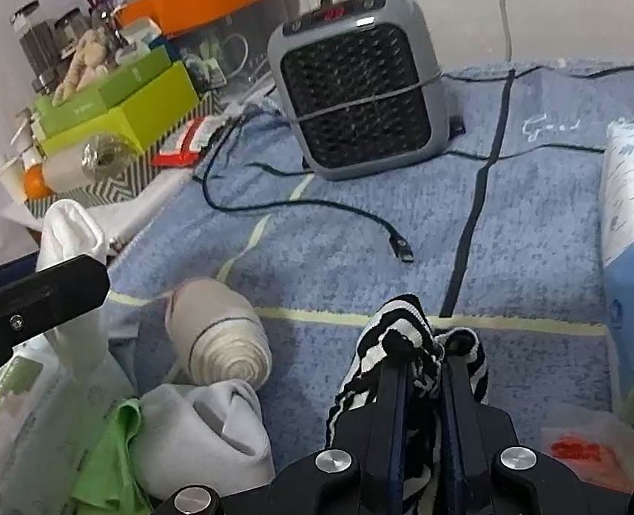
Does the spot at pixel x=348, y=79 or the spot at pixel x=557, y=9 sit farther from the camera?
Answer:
The spot at pixel x=557, y=9
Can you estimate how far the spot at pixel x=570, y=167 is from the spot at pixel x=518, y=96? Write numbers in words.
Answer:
Fourteen centimetres
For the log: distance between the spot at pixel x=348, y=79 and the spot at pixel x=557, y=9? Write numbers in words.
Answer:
Thirty-nine centimetres
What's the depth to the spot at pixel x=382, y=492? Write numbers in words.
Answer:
Seven centimetres
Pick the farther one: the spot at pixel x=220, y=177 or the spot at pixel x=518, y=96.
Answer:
The spot at pixel x=220, y=177
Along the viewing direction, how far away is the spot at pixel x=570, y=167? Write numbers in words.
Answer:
Twenty-six centimetres
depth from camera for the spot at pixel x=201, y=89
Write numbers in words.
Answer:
Sixty-eight centimetres
